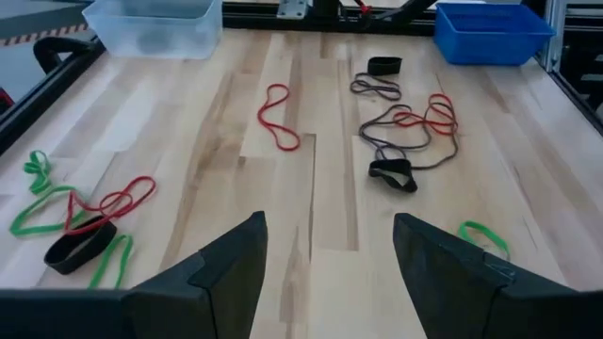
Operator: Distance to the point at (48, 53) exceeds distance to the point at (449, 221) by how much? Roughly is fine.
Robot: 0.16 meters
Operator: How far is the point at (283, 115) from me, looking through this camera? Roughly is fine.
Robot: 0.40 meters
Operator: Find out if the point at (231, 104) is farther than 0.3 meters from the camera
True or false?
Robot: true
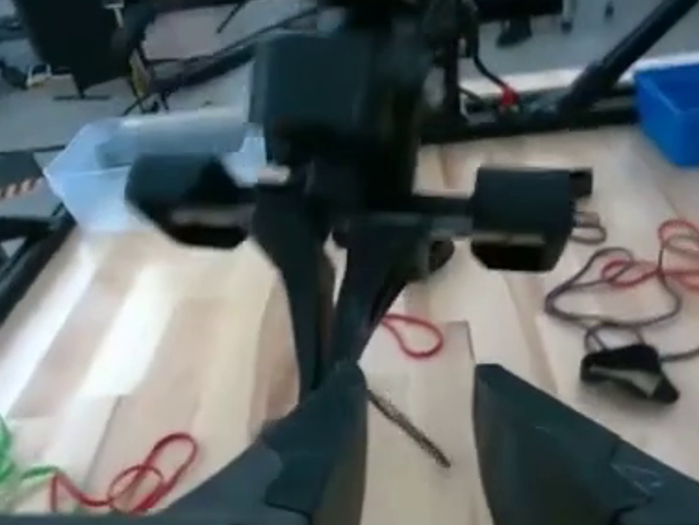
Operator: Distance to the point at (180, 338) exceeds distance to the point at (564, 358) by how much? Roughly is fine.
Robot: 0.07 meters
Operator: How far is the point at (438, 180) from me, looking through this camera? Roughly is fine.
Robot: 0.57 meters
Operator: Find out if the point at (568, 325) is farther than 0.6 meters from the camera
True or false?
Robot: false
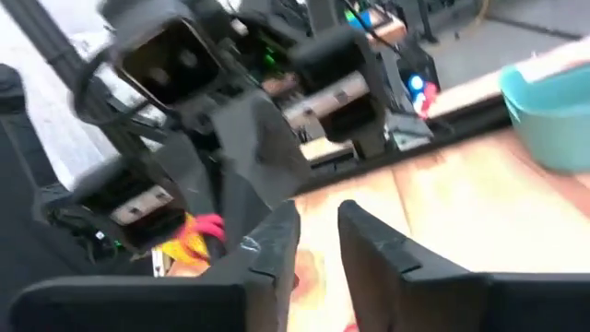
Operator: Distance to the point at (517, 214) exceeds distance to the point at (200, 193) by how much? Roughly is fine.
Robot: 0.15 meters
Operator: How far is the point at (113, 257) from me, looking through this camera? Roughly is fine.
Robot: 0.63 meters
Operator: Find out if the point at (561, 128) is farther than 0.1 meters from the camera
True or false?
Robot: true
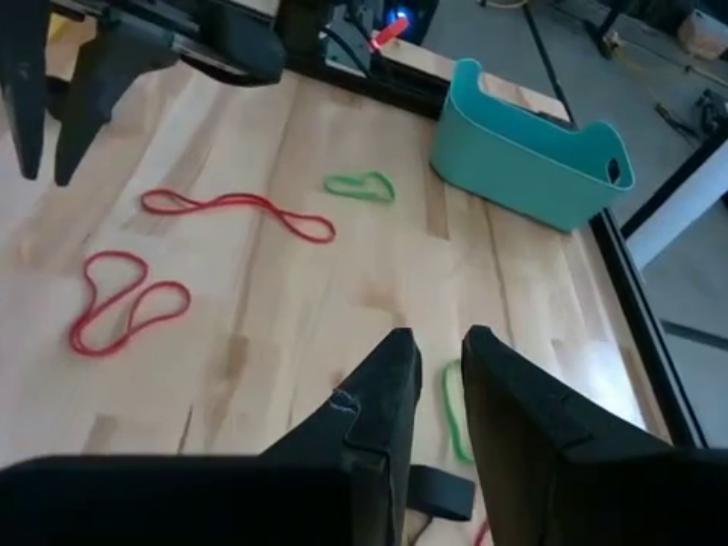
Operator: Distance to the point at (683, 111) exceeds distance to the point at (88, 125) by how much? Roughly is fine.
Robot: 3.07 meters
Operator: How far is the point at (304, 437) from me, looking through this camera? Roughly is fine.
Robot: 0.06 meters
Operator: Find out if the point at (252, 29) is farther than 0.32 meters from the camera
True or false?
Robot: false
